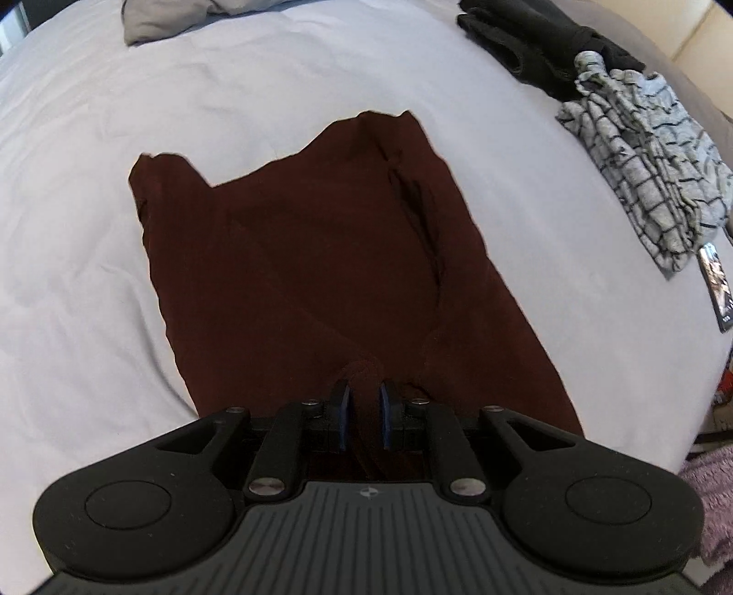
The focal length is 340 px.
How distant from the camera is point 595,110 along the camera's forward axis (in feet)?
0.816

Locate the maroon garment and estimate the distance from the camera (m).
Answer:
(321, 256), 0.194 m

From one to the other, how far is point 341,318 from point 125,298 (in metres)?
0.140

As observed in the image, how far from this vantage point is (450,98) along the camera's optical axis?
0.286 meters

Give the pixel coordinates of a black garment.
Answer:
(527,40)

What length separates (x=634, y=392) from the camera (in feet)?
0.676

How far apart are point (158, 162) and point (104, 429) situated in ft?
0.551

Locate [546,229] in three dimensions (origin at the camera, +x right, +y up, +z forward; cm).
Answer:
(14.1, 6.1, 24.2)

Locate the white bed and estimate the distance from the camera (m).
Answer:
[92,256], 0.181 m

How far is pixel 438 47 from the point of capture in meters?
0.328

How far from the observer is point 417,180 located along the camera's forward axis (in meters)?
0.190

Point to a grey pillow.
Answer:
(184, 17)

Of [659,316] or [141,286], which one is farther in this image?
[659,316]

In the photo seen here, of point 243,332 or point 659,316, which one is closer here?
point 243,332

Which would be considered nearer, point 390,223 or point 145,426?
point 145,426

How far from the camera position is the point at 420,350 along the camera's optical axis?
0.579 ft

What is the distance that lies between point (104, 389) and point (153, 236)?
0.098m

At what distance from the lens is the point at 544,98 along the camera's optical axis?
32.0 centimetres

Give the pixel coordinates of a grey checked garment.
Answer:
[642, 169]

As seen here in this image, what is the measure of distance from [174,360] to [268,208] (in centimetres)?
10.8

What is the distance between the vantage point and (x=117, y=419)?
152mm

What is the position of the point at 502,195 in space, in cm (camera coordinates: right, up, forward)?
(10.6, 8.8, 24.7)
